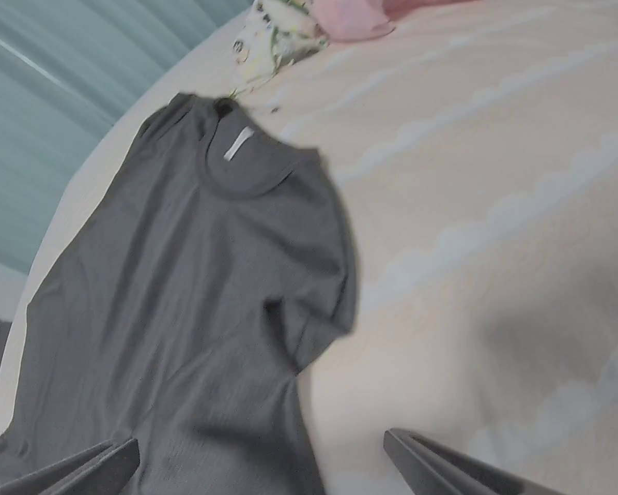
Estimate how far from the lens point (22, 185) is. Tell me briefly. About 122.5 cm.
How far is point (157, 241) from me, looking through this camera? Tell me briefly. Depth: 21.6 cm.
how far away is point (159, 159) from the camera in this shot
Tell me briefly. 32.6 cm or so.
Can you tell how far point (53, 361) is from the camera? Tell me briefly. About 21.5 cm.
